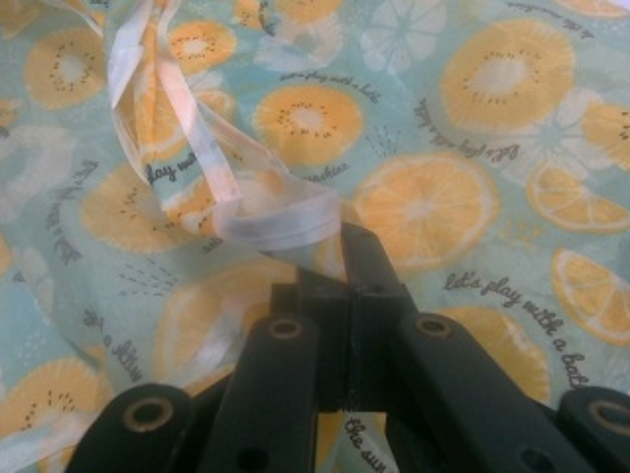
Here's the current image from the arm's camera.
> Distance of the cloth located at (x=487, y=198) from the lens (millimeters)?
Roughly 152 mm.
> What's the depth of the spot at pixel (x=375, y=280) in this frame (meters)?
0.086 m or so.
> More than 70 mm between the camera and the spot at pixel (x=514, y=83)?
yes
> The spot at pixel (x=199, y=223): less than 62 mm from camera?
no
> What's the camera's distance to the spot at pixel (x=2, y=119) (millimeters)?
Depth: 176 mm.
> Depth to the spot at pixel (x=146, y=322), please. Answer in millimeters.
Close to 118 mm.
